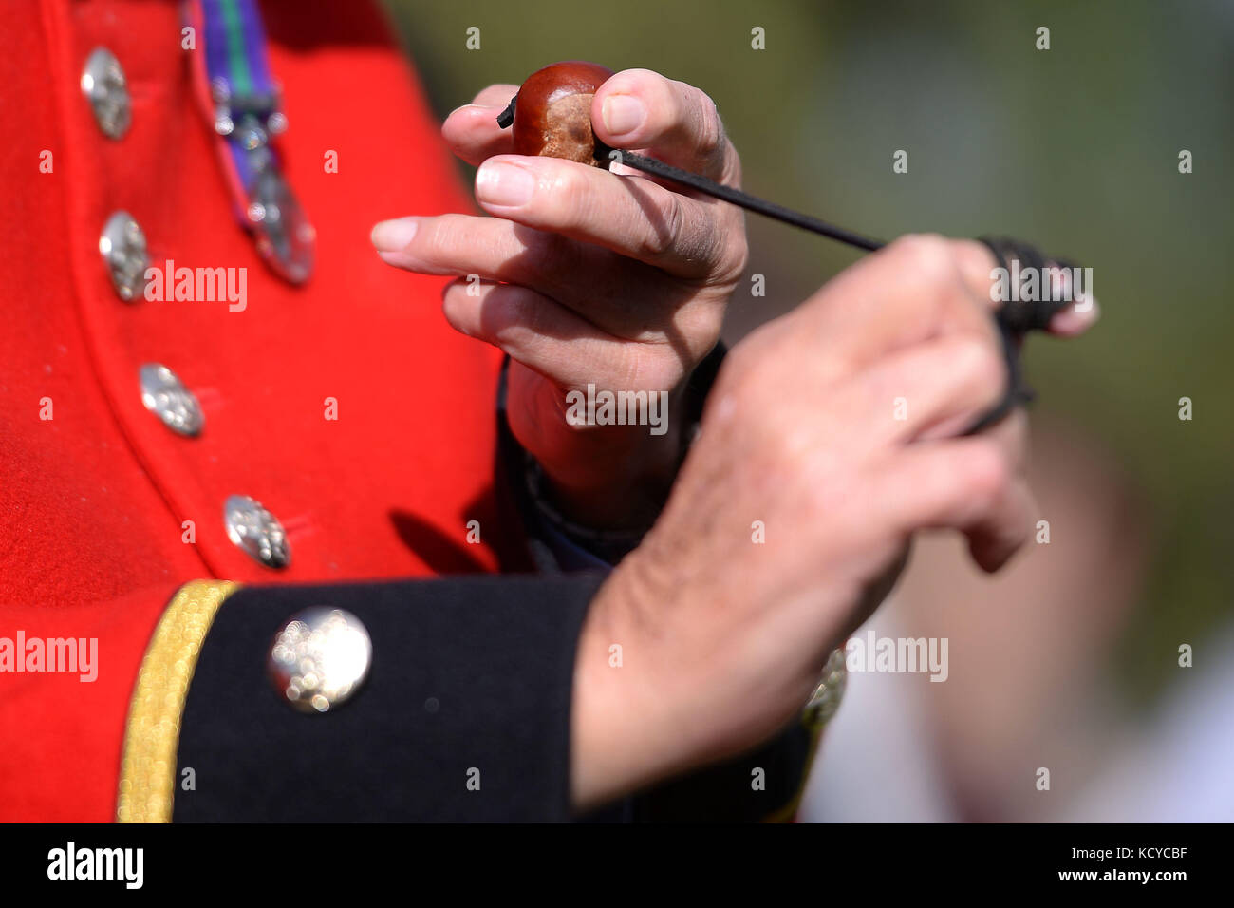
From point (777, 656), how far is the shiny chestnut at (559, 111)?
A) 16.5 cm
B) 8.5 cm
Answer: A) 16.5 cm
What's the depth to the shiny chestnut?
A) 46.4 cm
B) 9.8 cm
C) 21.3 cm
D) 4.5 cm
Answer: A) 46.4 cm
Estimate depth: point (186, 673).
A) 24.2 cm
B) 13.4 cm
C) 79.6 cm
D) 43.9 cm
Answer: D) 43.9 cm
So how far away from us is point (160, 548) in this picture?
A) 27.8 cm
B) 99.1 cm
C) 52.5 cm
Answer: C) 52.5 cm
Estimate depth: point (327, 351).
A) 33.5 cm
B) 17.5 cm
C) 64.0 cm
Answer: C) 64.0 cm
